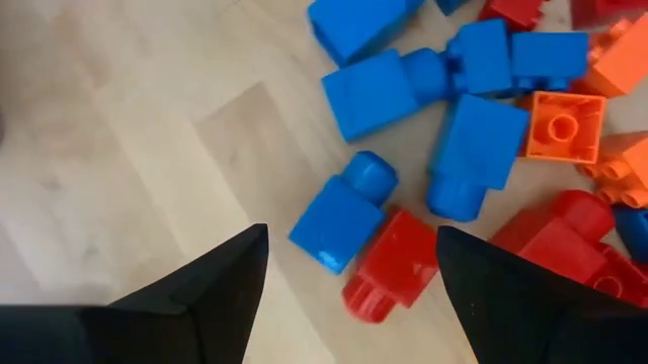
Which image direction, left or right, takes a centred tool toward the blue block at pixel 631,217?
right

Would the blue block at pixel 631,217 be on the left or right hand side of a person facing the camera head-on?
left

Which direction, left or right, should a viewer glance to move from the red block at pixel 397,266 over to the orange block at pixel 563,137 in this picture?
right

